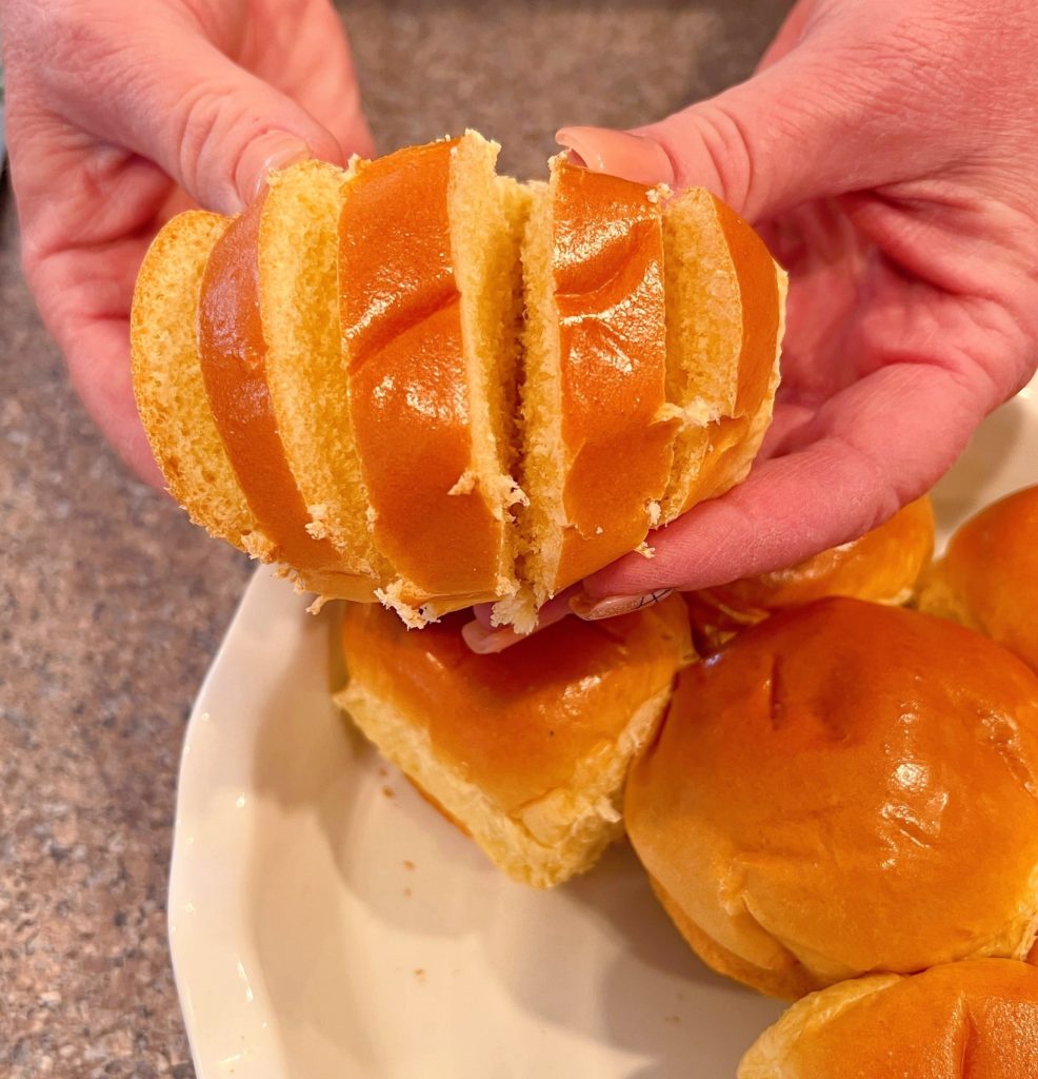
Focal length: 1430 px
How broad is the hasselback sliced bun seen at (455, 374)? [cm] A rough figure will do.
Around 10 cm.

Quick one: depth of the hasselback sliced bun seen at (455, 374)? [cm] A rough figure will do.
Around 22 cm.

